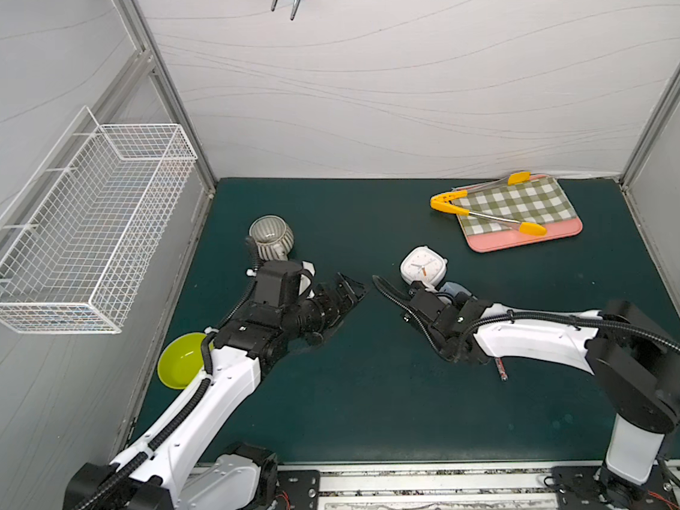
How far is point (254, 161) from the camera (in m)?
1.23
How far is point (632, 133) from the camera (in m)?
1.17
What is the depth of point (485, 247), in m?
1.08
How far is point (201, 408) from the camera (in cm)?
48.6
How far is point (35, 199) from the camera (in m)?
0.65
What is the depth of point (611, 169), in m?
1.25
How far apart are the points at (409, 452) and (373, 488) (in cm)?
8.4
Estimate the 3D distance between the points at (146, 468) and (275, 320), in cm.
24.0
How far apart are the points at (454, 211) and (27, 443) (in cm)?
93.3
